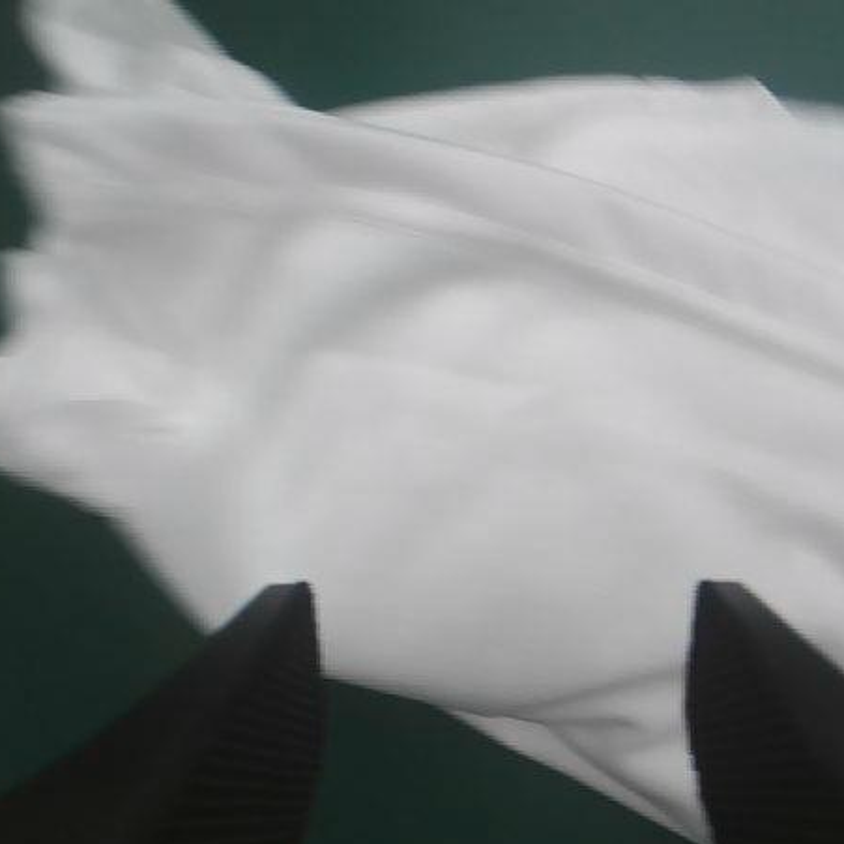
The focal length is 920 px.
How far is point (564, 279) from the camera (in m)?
0.273
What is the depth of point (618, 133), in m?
0.268
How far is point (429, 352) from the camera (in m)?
0.283
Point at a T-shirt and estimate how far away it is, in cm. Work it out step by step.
Location: (524, 373)
Endpoints: (421, 697), (595, 79)
Size in pixels = sqrt((595 - 421)^2 + (697 - 79)^2) = 642 px
True size: about 19.1 cm
Depth = focal length * true size / size in pixels = 920 * 19.1 / 642 = 27.4 cm
